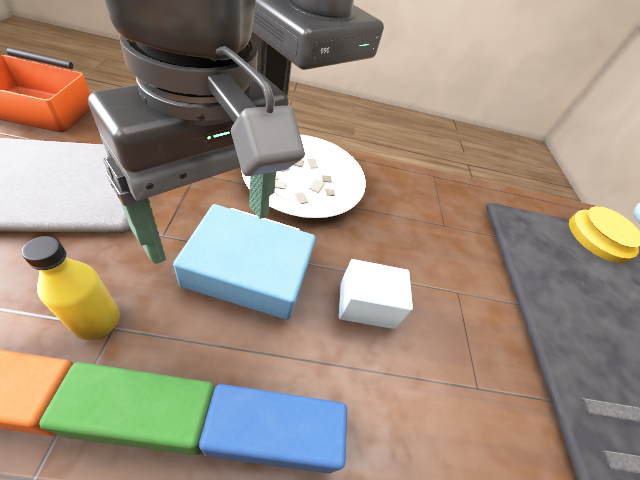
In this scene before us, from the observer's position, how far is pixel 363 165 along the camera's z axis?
2.160ft

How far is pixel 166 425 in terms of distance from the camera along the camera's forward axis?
28.1cm

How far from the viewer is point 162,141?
0.595ft

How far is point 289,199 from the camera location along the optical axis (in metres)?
0.551

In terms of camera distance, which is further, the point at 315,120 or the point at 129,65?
the point at 315,120

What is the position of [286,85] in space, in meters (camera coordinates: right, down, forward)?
(-0.112, -0.516, 1.093)

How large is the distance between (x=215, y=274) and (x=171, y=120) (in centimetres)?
23.1

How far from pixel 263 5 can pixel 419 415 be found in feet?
2.851

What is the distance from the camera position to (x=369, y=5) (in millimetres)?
1981

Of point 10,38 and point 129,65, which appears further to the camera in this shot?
point 10,38

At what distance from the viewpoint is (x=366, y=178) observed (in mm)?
634

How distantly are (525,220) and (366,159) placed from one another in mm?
326

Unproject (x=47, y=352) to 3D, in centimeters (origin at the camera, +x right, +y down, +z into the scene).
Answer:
(-28.8, 11.9, 34.6)

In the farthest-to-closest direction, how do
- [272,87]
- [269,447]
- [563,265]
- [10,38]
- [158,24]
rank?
1. [10,38]
2. [563,265]
3. [269,447]
4. [272,87]
5. [158,24]

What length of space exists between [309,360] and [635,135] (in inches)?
94.61

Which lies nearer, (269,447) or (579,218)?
(269,447)

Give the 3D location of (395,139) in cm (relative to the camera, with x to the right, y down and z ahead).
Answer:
(49.5, -65.9, 214.5)

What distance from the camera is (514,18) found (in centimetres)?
196.3

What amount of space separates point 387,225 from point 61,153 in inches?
20.74

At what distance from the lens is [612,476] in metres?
0.362

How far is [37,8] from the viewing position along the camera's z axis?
7.105 feet

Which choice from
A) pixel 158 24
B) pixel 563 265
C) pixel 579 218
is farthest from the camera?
pixel 579 218

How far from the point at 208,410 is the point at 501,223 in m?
0.563
